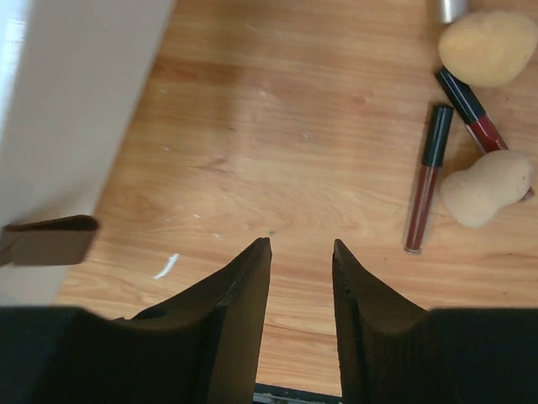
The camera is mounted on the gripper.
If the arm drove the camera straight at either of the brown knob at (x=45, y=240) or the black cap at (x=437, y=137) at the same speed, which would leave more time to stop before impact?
The black cap.
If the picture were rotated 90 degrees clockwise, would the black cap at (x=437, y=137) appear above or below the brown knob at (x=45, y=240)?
Below.
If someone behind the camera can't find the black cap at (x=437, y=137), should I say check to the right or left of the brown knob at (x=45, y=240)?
Right.
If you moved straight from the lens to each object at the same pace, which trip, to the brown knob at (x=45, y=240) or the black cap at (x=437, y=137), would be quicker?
The brown knob.
